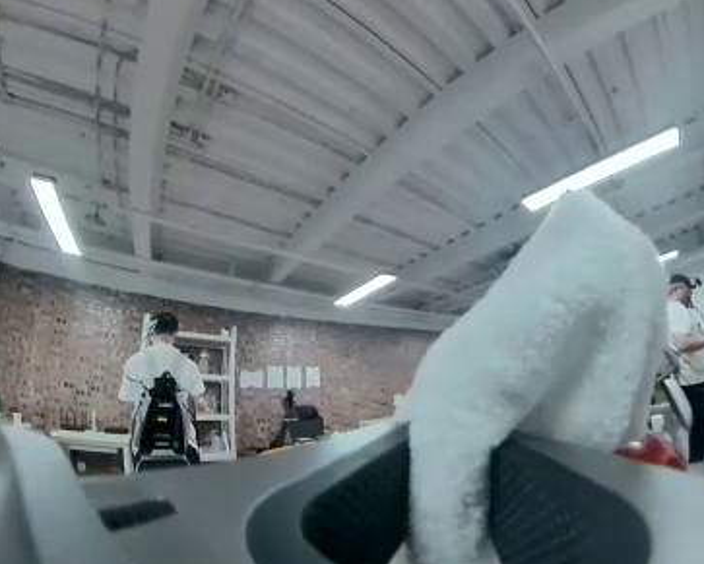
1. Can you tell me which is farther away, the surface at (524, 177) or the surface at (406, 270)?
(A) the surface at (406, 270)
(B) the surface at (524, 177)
A
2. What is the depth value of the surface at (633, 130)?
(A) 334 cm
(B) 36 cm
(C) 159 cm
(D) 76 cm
C
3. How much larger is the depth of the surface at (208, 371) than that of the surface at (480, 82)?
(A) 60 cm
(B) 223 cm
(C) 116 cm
B
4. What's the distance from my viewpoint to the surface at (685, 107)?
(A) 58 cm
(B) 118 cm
B
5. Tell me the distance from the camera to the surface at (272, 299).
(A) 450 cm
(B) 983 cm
A
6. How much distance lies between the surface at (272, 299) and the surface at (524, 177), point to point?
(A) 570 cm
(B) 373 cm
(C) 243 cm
B
